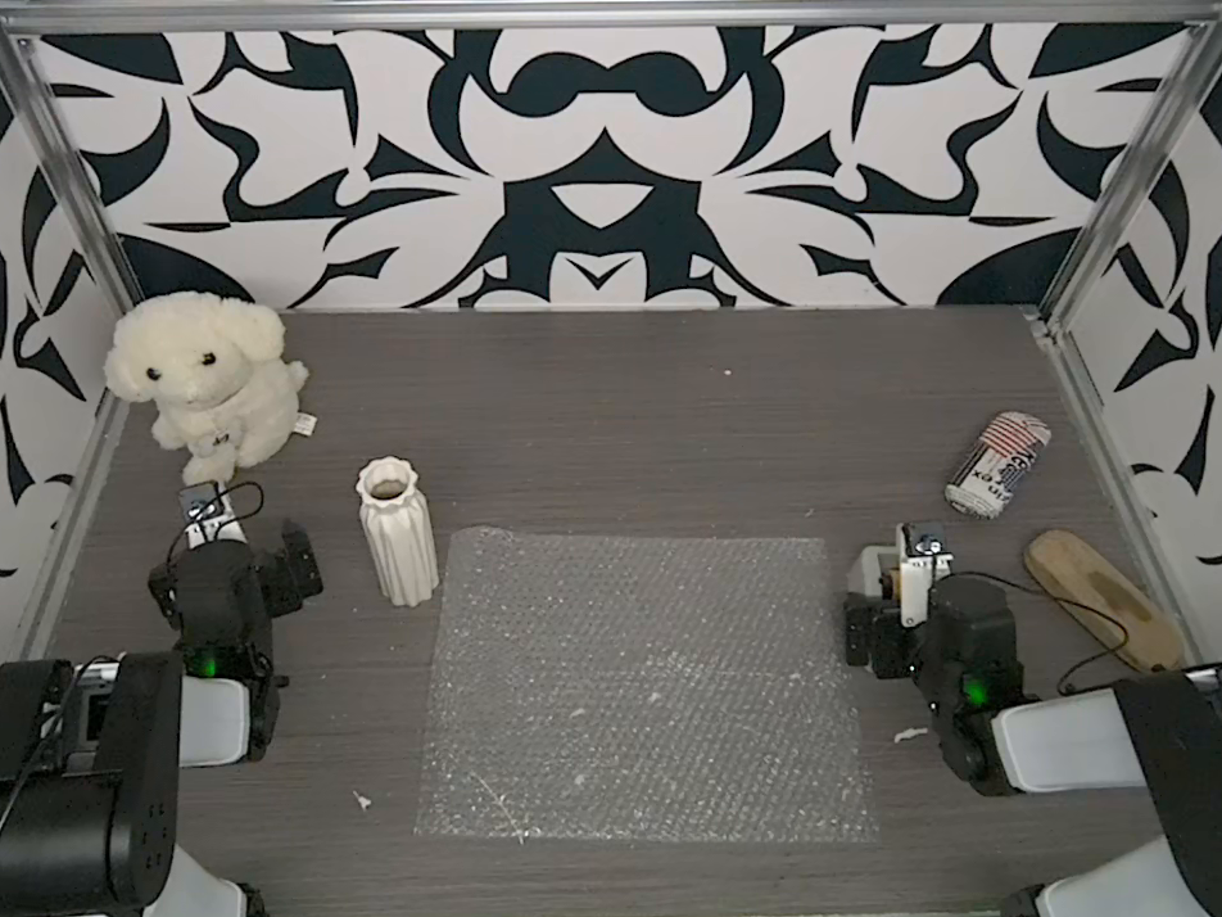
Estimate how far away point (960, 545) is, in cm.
100.8
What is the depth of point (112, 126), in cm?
105.8
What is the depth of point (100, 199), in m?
1.134
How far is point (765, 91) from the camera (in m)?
1.041
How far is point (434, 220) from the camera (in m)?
1.166
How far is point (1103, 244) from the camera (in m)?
1.168
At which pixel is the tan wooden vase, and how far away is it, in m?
(1095, 592), 0.949 m
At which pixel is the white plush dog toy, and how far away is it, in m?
(216, 378), 0.948 m
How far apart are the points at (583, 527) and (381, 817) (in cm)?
34.2
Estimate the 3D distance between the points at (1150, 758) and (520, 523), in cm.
63.5
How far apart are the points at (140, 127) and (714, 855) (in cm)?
93.6
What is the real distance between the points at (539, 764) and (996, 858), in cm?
39.5
